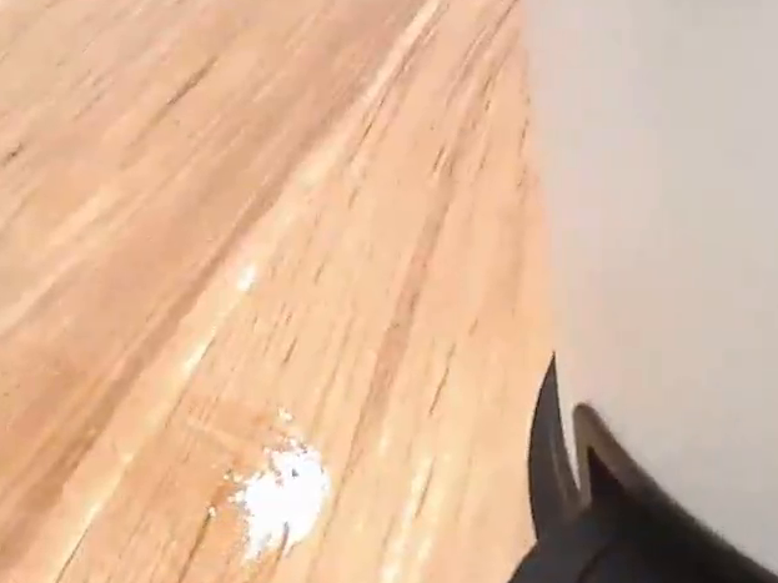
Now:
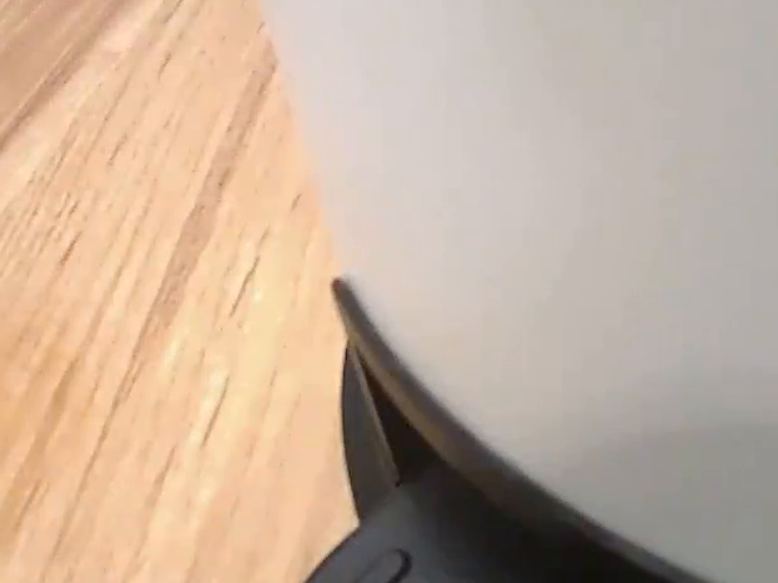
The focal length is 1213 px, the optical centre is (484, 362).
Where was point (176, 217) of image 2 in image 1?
[377, 330]
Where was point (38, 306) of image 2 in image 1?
[269, 396]
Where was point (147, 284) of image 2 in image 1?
[359, 383]
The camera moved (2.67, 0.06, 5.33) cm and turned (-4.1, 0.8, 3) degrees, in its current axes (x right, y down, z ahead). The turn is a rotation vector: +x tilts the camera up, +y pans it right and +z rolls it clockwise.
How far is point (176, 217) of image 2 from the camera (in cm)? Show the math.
Match in image 1: (377, 330)
Lens distortion: small
Without the rotation = (377, 330) rotated by (4.1, -0.8, -3) degrees = (356, 249)
Shift in x = 356 - 176 = 180 px
Pixels from centre = 356 - 484 = -128 px
Depth = (focal length * move right - pixels from centre * move ahead) / shift = (1213 * 2.67 - (-128) * 5.33) / 180 = (3238.71 - (-682.24)) / 180 = 3920.95 / 180 = 21.8 cm
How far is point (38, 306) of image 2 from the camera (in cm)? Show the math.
Match in image 1: (269, 396)
Lens distortion: small
Without the rotation = (269, 396) rotated by (4.1, -0.8, -3) degrees = (251, 321)
Shift in x = 251 - 38 = 213 px
Pixels from centre = 251 - 484 = -233 px
Depth = (focal length * move right - pixels from centre * move ahead) / shift = (1213 * 2.67 - (-233) * 5.33) / 213 = (3238.71 - (-1241.89)) / 213 = 4480.6 / 213 = 21.0 cm
